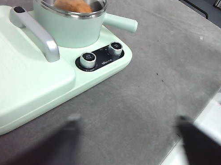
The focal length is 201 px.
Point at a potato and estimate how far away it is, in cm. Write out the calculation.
Pixel: (72, 5)
Opposite edges: (54, 1), (89, 5)
Span in the image = √((89 - 54)² + (5 - 1)²) = 35 px
Physical span ≈ 7.3 cm
Distance from the camera = focal length × physical span / span in the image = 201 × 7.3 / 35 = 41.9 cm
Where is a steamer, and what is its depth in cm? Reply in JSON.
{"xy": [71, 27], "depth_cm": 41.6}
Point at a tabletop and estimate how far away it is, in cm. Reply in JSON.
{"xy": [170, 65], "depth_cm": 61.8}
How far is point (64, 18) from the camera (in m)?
0.399
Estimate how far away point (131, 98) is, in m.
0.484
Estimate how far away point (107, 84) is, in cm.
49.0
